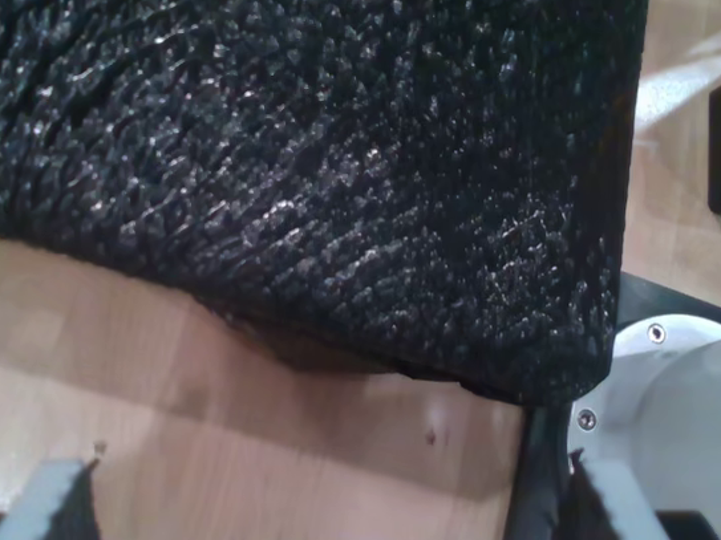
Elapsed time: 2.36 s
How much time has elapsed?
2.36 s
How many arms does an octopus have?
An octopus has eight arms.
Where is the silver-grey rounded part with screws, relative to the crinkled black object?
Beside its lower right corner
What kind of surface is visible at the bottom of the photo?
A light wooden surface
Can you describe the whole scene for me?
A large, shiny black object with a crinkled texture fills the upper part of the view, above a light wooden surface. At the lower right there is a rounded silver-grey part with screws and a black edge beside it. Blurry gripper tips show along the bottom edge.
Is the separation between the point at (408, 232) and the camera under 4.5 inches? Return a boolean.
false
